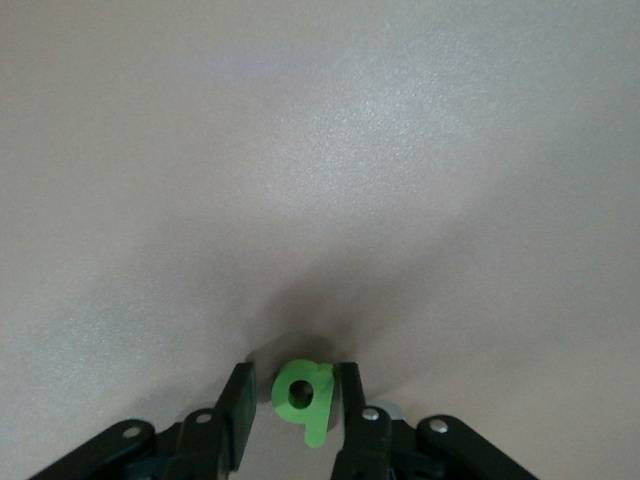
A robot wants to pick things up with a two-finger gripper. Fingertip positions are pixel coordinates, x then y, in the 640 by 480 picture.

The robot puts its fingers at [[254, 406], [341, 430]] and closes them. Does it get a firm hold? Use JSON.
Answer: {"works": true}

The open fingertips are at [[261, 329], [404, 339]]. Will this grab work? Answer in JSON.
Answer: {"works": false, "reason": "misses"}

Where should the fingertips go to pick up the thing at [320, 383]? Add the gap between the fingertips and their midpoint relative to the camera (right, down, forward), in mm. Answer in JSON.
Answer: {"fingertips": [[248, 390], [357, 404]], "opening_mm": 45, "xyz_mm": [-8, 64, 159]}

